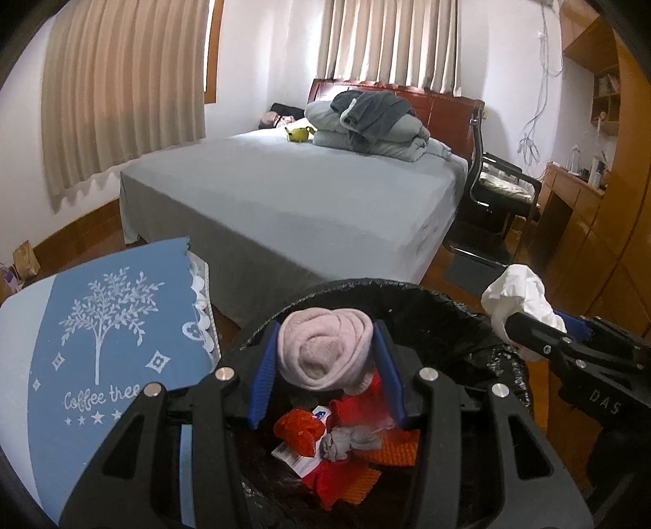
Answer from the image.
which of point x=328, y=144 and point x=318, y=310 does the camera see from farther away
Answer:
point x=328, y=144
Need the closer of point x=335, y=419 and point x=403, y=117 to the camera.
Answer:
point x=335, y=419
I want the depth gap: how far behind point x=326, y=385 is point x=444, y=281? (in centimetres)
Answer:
111.3
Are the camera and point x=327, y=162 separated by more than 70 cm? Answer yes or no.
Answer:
yes
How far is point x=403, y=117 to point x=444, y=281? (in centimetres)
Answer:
95.0
